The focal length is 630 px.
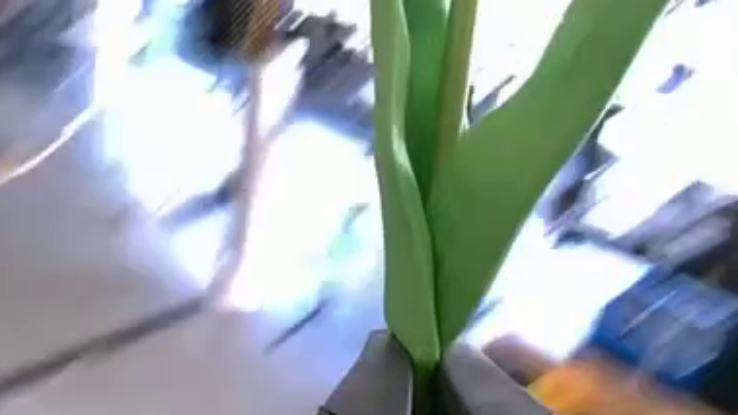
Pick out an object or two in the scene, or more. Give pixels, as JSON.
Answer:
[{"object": "long leaves", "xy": [571, 67]}]

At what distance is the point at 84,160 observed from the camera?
350.9 cm

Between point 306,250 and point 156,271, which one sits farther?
point 306,250

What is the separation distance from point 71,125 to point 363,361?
430.5 cm

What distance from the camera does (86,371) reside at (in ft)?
6.535

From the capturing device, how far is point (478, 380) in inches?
3.23

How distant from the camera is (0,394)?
1.826m

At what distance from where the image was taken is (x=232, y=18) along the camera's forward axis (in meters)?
2.515

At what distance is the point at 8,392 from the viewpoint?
1841 millimetres

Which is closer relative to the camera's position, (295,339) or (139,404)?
(139,404)

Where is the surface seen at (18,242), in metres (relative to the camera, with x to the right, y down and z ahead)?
(-1.484, 0.150, 2.636)

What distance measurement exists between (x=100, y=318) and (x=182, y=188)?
1.281 m

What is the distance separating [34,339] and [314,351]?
0.963 meters

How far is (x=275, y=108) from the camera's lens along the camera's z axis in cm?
235.6

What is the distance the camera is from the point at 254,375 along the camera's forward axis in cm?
212.3

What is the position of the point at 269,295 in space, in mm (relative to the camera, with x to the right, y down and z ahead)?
(-417, 370, 2625)

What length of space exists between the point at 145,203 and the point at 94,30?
1.468m
